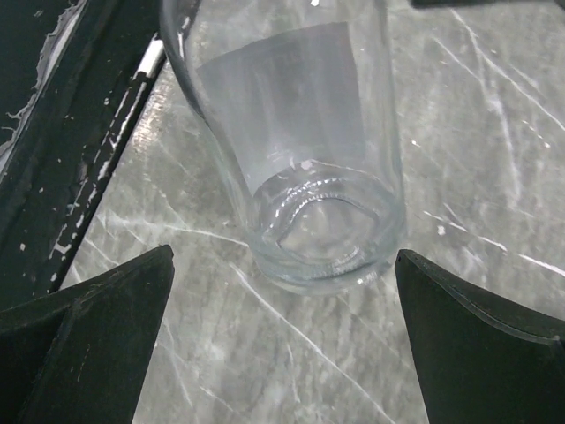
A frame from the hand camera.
the spot at (x=56, y=38) depth estimate: 277 mm
depth at the spot at (x=347, y=298): 302 mm
the spot at (x=447, y=200) camera depth: 315 mm
